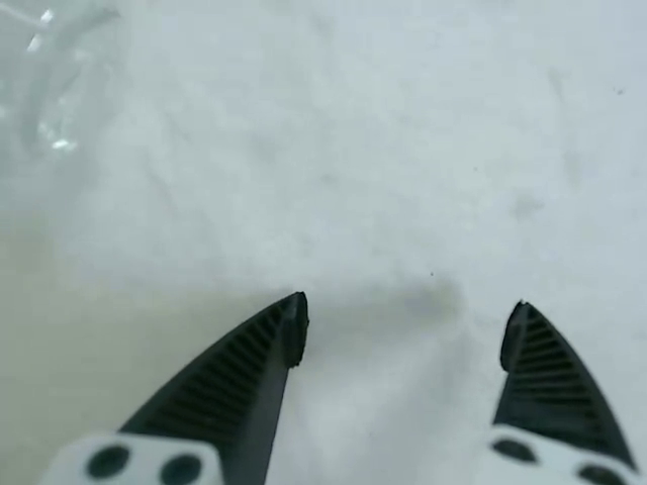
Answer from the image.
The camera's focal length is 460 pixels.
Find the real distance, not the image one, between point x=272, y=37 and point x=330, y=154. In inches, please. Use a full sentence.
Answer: Point x=272, y=37 and point x=330, y=154 are 1.5 in apart.
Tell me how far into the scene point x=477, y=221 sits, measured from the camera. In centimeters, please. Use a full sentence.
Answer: Point x=477, y=221 has a depth from the camera of 15.5 cm.
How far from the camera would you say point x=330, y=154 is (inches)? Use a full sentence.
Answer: Relative to the camera, point x=330, y=154 sits at a depth of 5.6 in.
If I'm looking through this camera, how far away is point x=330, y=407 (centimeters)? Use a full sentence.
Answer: The range from the camera to point x=330, y=407 is 15.1 cm.
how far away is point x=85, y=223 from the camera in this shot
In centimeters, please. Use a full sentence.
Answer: The distance from the camera to point x=85, y=223 is 13.0 cm.
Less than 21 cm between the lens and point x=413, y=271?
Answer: Yes
